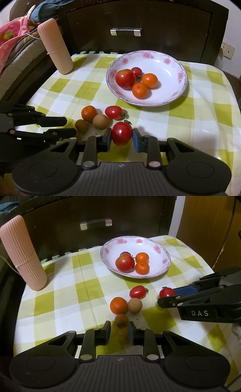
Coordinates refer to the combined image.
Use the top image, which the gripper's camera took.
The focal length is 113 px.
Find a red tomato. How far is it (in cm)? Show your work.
Position in the image: (121, 134)
Edges: (119, 146), (124, 122)
Apparent span = sqrt((124 - 119)**2 + (146 - 122)**2) = 25 px
Physical span ~ 3.2 cm
Distance from the camera = focal length * physical span / apparent span = 113 * 3.2 / 25 = 14.5 cm
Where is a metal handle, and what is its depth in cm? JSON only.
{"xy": [126, 32], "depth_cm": 26.8}
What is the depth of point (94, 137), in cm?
9.4
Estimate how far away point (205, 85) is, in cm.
22.3
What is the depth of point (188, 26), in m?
0.194
